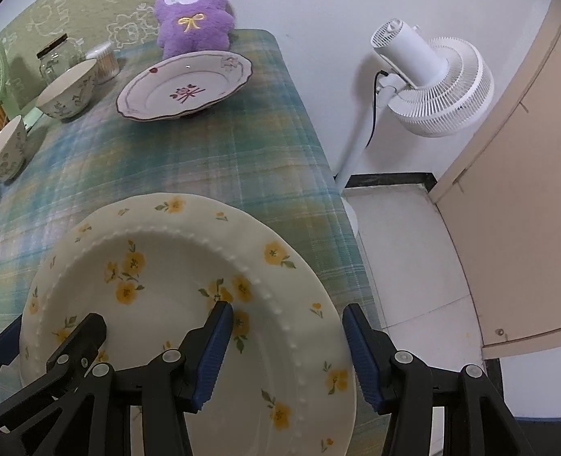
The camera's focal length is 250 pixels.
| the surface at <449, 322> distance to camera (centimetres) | 85.6 |
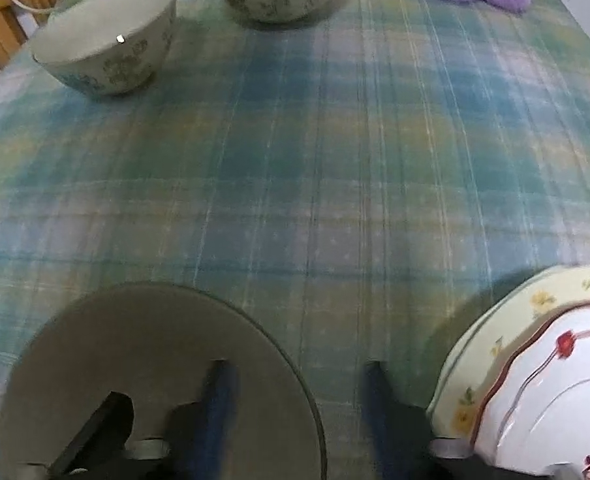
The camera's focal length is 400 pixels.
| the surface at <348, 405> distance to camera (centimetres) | 17.8 |
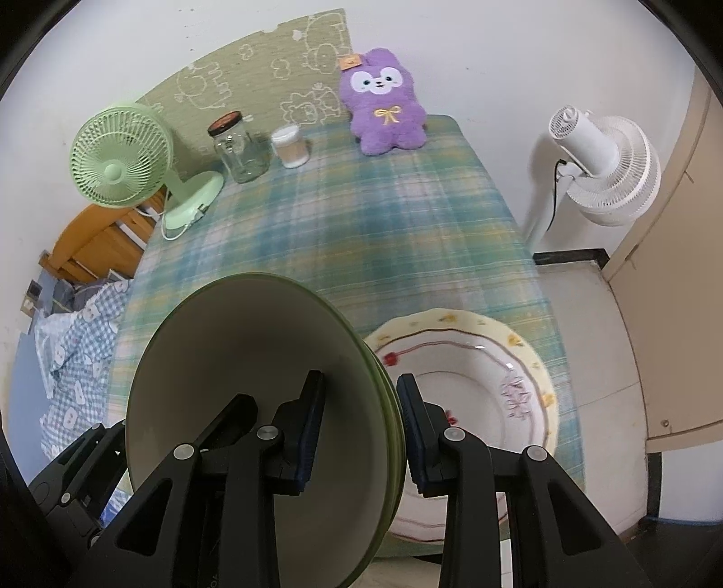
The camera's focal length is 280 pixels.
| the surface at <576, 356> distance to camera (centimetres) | 86.1 |
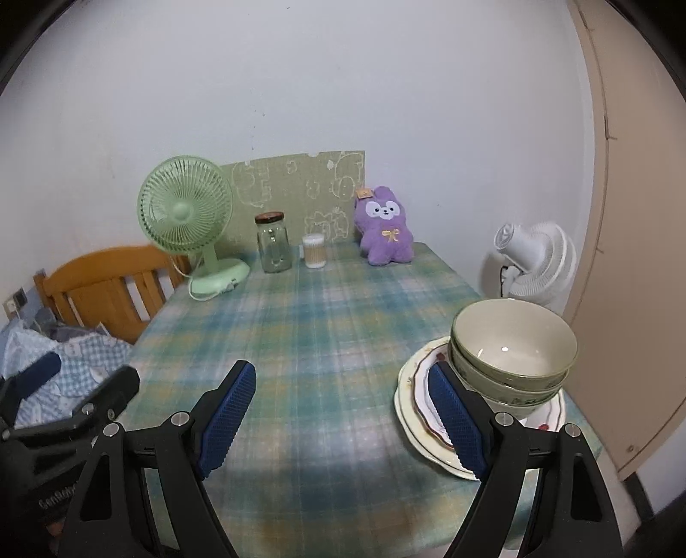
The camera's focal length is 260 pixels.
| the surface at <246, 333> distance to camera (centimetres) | 43.2 |
